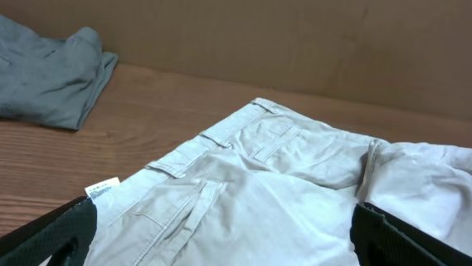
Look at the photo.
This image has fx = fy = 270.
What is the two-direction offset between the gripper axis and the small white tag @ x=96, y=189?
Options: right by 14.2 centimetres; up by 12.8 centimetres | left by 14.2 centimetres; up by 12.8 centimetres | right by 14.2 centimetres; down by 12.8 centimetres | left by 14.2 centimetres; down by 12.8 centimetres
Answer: left by 14.2 centimetres; down by 12.8 centimetres
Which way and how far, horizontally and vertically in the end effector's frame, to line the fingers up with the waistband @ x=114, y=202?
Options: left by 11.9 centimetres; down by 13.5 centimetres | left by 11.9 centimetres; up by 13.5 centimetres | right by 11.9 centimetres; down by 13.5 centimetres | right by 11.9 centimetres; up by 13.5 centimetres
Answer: left by 11.9 centimetres; down by 13.5 centimetres
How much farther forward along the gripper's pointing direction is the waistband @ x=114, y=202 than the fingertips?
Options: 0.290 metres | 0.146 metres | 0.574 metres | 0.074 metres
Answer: 0.146 metres
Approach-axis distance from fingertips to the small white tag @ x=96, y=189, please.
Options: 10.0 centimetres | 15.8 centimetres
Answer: 15.8 centimetres
